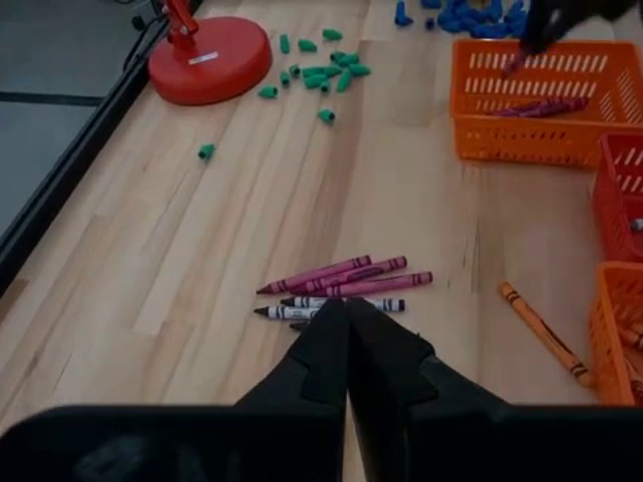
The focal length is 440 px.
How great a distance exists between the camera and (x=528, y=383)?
28.2 cm

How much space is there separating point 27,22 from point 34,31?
0.151 metres

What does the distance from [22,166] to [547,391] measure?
2.126 meters

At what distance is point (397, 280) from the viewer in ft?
1.080

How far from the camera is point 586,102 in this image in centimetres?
41.5

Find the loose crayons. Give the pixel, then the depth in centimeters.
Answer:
(344, 279), 33.4 centimeters

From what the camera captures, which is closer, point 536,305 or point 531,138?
point 536,305

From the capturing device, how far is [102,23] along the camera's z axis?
2.480 m

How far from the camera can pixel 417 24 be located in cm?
53.4

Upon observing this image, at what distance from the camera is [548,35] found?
0.316 m

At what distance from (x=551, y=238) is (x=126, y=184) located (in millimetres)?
388

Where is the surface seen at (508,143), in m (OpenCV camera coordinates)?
(0.157, -0.082, 0.368)

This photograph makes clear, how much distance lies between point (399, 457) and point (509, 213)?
1.092 ft

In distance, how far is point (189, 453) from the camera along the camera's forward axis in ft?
0.111

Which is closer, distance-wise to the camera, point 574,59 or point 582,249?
point 582,249

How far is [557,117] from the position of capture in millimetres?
414

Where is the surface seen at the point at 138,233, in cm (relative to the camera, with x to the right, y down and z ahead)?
(-16.6, -0.7, 39.0)

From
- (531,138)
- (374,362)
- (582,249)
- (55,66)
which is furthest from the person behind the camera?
(55,66)
